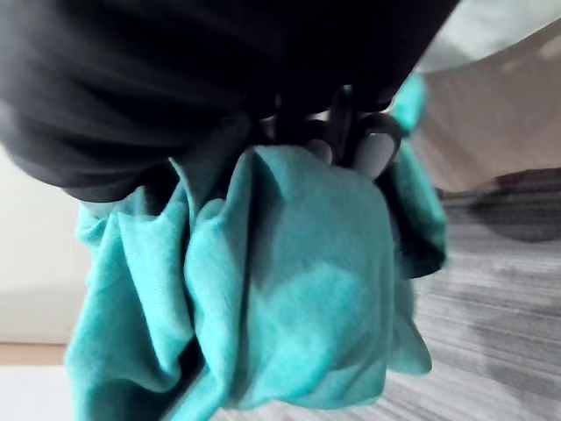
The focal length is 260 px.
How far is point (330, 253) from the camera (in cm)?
6.5
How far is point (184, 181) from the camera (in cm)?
6.3
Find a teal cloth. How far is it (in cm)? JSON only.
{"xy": [234, 281], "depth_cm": 6.1}
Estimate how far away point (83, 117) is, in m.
0.050
